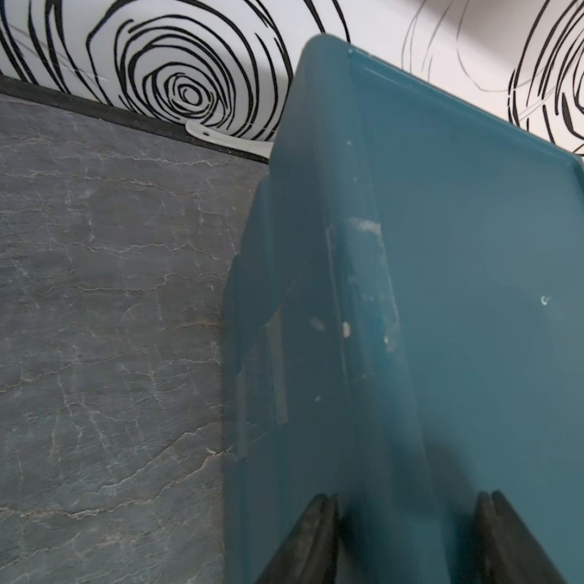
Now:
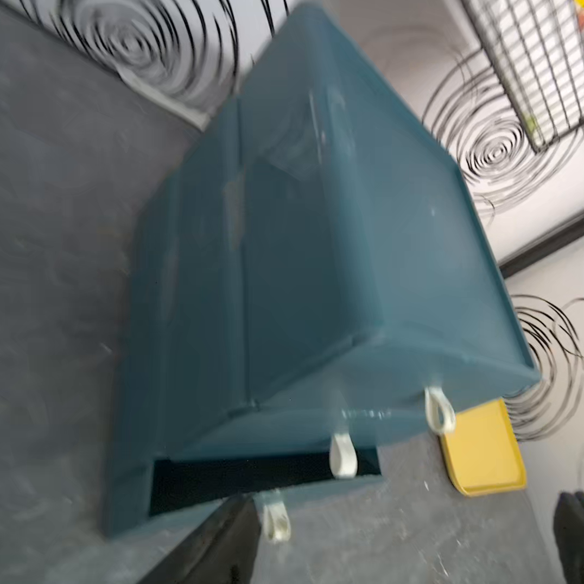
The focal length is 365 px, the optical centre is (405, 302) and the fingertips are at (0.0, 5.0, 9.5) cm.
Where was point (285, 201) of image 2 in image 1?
[314, 405]
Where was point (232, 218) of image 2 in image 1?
[274, 372]
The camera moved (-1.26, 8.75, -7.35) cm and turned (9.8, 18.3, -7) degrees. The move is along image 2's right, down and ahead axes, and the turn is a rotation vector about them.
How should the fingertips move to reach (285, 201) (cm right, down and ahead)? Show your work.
Match in image 1: (314, 405)
Lens distortion: small
Corrected for the turn = (314, 405) rotated by (-9.8, -18.3, 7) degrees = (142, 477)
Shift in y = 477 - 201 = 276 px
Pixels from centre = 477 - 302 = 175 px
Depth = (focal length * move down - pixels from centre * move ahead) / shift = (365 * 8.75 - 175 * (-7.35)) / 276 = (3193.75 - (-1286.25)) / 276 = 4480 / 276 = 16.2 cm
Right of the camera ~ -5.3 cm
Down from the camera ~ -4.2 cm
From the fingertips = (right, down, depth) - fingertips = (-5.3, -4.2, 16.2) - (0.0, 5.0, 9.5) = (-5.3, -9.2, 6.7) cm
Would the fingertips close on that exact spot? no
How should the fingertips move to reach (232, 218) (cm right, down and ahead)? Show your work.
Match in image 1: (274, 372)
Lens distortion: small
Corrected for the turn = (274, 372) rotated by (-9.8, -18.3, 7) degrees = (92, 432)
Shift in y = 432 - 218 = 214 px
Pixels from centre = 432 - 302 = 130 px
Depth = (focal length * move down - pixels from centre * move ahead) / shift = (365 * 8.75 - 130 * (-7.35)) / 214 = (3193.75 - (-955.5)) / 214 = 4149.25 / 214 = 19.4 cm
Right of the camera ~ -9.2 cm
Down from the camera ~ -4.2 cm
From the fingertips = (right, down, depth) - fingertips = (-9.2, -4.2, 19.4) - (0.0, 5.0, 9.5) = (-9.2, -9.2, 9.9) cm
Would the fingertips close on that exact spot? no
